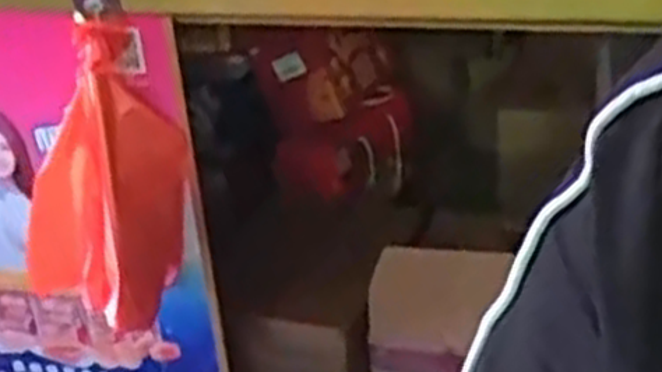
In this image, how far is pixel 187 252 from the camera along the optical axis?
5.074 feet

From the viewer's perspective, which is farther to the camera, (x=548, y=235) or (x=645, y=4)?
(x=645, y=4)

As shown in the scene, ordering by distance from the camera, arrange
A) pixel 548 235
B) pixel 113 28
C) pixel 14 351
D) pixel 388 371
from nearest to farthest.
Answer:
pixel 548 235
pixel 113 28
pixel 388 371
pixel 14 351

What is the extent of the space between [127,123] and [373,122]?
3.142 feet

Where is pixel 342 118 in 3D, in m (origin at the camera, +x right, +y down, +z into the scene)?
(0.025, -0.144, 2.256)

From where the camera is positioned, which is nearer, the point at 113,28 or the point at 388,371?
the point at 113,28

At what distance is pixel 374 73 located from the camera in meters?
2.392

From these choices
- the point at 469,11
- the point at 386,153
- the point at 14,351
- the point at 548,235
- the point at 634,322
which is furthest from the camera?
the point at 386,153

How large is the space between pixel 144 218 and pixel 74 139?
0.140 m

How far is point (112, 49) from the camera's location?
1427 millimetres

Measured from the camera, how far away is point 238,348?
166.9 centimetres

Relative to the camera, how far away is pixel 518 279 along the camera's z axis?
27.3 centimetres

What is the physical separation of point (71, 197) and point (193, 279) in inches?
8.92

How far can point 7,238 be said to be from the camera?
1.696 meters

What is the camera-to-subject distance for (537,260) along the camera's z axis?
26.7 cm

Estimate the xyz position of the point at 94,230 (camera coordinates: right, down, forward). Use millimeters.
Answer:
(-341, 64, 1552)

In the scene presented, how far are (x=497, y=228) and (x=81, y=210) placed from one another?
32.92 inches

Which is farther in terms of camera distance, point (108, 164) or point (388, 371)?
point (388, 371)

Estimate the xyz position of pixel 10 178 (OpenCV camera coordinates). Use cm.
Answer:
(-48.4, -1.2, 163.2)

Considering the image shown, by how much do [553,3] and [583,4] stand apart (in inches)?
1.70

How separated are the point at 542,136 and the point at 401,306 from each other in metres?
0.802

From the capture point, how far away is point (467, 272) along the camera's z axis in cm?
161.0

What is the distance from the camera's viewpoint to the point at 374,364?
160.7cm
